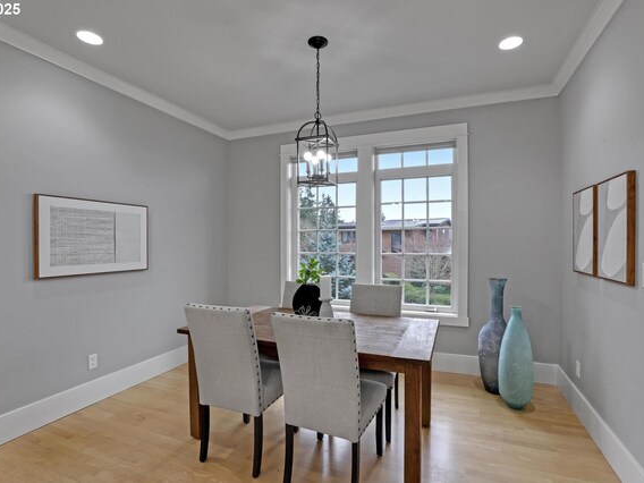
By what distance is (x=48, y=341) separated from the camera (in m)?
2.69

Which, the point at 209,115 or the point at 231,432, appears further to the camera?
the point at 209,115

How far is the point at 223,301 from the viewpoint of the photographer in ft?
14.9

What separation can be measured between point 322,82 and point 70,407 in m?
3.34

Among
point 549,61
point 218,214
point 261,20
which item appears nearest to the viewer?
point 261,20

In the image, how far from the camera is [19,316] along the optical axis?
8.28ft

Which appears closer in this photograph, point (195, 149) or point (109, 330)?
point (109, 330)

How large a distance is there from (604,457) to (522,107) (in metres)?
2.81

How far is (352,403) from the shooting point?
1751 mm

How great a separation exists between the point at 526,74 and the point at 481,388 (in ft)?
8.99

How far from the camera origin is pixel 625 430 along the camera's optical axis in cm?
190

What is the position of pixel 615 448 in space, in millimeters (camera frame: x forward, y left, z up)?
(1988, -1676, -1182)

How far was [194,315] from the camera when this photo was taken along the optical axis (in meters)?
2.05

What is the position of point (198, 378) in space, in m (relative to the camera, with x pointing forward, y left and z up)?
(2.17, 0.74, -0.82)

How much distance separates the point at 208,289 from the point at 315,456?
8.45 feet

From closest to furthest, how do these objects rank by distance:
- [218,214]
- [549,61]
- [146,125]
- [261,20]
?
[261,20] → [549,61] → [146,125] → [218,214]

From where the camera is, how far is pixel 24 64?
2534 mm

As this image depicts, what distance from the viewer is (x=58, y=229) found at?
8.91 ft

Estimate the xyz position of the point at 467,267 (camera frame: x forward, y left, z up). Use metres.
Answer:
(3.45, -1.43, -0.25)

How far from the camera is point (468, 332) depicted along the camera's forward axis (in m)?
3.47

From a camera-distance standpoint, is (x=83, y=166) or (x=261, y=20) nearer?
(x=261, y=20)

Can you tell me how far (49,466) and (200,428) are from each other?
850 mm

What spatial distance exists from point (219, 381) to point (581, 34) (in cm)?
325
